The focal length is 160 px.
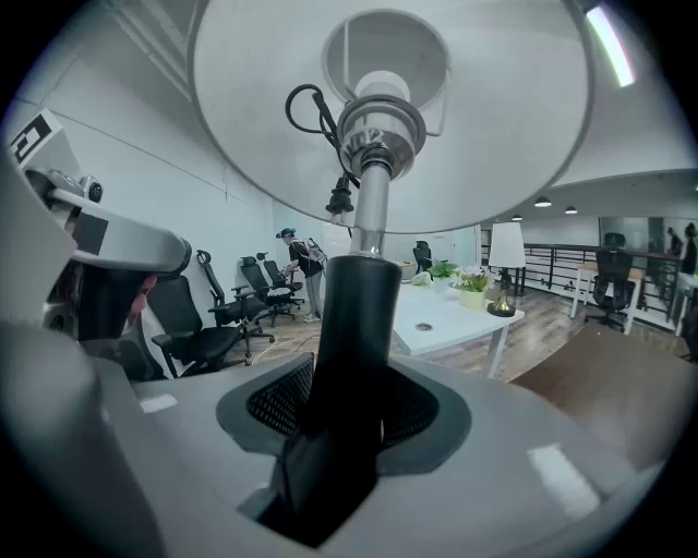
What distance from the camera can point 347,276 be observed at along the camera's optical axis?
0.078 metres

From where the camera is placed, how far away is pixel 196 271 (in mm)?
1367

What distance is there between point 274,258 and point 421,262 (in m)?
3.068

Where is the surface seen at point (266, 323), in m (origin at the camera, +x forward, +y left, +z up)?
(2.376, 1.272, -0.739)

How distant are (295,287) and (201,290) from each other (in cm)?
172.4

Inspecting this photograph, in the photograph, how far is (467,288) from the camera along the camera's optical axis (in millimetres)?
660

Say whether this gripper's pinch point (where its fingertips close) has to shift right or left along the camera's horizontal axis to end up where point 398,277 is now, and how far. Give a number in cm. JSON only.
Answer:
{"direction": "right", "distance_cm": 3.5}

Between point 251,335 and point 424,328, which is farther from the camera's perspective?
point 251,335

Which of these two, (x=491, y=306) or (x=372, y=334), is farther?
(x=491, y=306)

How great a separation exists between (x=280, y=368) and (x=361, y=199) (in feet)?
0.347

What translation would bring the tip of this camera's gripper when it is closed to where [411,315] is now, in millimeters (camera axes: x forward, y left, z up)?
(557, -277, -115)

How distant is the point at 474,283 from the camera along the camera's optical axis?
632 mm

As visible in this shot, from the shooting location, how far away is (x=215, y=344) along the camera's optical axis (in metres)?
1.044

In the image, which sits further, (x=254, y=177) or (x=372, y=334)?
(x=254, y=177)

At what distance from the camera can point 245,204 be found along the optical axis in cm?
247.1

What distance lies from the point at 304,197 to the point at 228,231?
255.8 cm

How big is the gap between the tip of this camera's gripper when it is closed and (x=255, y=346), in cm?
210.3

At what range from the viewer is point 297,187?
5.48 inches

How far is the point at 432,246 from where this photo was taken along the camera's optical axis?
12.304ft

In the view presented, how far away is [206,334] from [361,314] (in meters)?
1.790

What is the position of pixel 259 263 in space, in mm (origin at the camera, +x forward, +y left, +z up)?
(2882, 1676, 241)

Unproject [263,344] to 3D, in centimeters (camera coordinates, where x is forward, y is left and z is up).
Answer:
(174.9, 100.3, -81.9)

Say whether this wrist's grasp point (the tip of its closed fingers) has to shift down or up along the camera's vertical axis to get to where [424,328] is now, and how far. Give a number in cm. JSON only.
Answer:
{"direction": "down", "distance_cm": 13.5}

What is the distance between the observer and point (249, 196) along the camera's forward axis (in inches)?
100.94

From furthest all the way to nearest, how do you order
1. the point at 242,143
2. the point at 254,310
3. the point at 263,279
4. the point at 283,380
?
the point at 263,279 → the point at 254,310 → the point at 242,143 → the point at 283,380

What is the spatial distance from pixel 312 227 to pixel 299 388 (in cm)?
357.2

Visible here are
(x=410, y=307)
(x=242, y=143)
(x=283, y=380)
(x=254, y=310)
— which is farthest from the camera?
(x=254, y=310)
